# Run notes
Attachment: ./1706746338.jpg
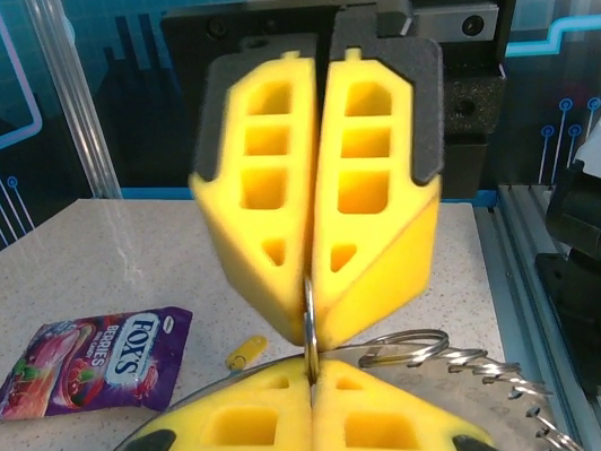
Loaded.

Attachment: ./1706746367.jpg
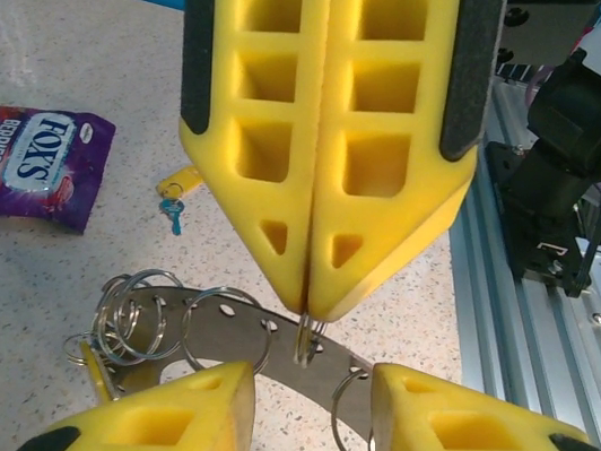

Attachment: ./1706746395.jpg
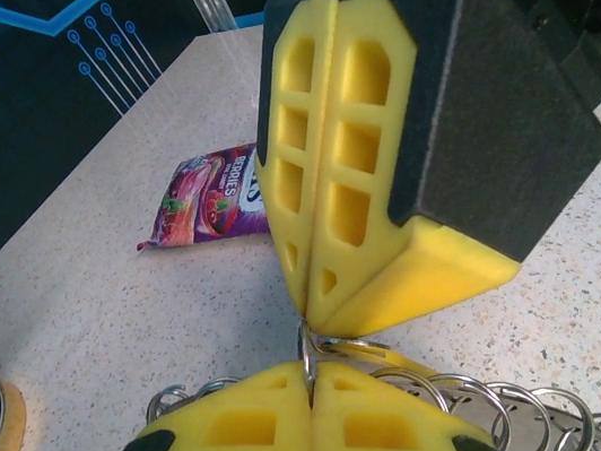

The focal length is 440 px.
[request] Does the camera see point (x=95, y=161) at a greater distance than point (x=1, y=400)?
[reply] yes
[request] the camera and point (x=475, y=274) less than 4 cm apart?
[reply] no
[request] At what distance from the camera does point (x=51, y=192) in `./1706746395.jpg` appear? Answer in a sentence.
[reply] The camera sees point (x=51, y=192) in `./1706746395.jpg` at a depth of 60.5 cm.
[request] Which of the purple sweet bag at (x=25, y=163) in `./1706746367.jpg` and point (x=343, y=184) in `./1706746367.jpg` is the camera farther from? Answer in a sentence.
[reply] Checking the purple sweet bag at (x=25, y=163) in `./1706746367.jpg` against point (x=343, y=184) in `./1706746367.jpg`, the farther from the camera turns out to be the purple sweet bag at (x=25, y=163) in `./1706746367.jpg`.
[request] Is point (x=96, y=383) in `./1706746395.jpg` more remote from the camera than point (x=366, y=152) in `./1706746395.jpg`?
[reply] yes
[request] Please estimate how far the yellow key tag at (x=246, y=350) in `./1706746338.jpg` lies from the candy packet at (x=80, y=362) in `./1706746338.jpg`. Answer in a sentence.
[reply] The 3D distance between the yellow key tag at (x=246, y=350) in `./1706746338.jpg` and the candy packet at (x=80, y=362) in `./1706746338.jpg` comes to 15.1 cm.
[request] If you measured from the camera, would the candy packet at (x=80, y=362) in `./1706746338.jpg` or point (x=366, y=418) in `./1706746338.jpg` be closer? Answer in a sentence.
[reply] When the candy packet at (x=80, y=362) in `./1706746338.jpg` and point (x=366, y=418) in `./1706746338.jpg` are compared by distance to the camera, the closer is point (x=366, y=418) in `./1706746338.jpg`.
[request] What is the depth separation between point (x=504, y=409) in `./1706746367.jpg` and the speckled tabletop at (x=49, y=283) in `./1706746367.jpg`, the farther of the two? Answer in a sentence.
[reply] Subtracting the depth of point (x=504, y=409) in `./1706746367.jpg` from that of the speckled tabletop at (x=49, y=283) in `./1706746367.jpg` gives 22.2 cm.
